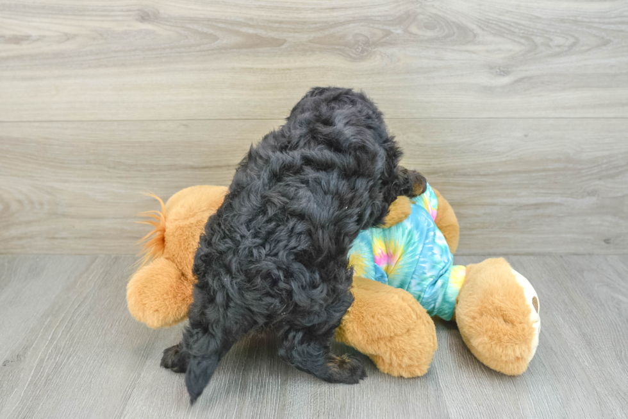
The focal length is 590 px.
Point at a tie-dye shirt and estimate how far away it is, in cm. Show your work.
Position in the image: (412, 258)
Edges: (370, 228), (455, 298)
Size in the image = sqrt((455 - 370)^2 + (298 - 228)^2) = 110 px
Actual size: about 11.7 cm
Distance = focal length * actual size / size in the image = 590 * 11.7 / 110 = 62.8 cm
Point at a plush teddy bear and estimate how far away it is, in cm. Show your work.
Position in the image: (377, 268)
Edges: (146, 249), (537, 310)
Size in the image = sqrt((537 - 146)^2 + (310 - 249)^2) = 396 px
Actual size: about 39.9 cm
Distance = focal length * actual size / size in the image = 590 * 39.9 / 396 = 59.4 cm
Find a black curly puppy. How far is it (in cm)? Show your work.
Position in the image: (292, 239)
Edges: (192, 400), (364, 95)
Size in the image = sqrt((364 - 192)^2 + (400 - 95)^2) = 350 px
Actual size: about 31.3 cm
Distance = focal length * actual size / size in the image = 590 * 31.3 / 350 = 52.8 cm
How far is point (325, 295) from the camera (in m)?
0.52
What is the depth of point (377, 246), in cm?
61.7
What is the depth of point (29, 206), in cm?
81.3
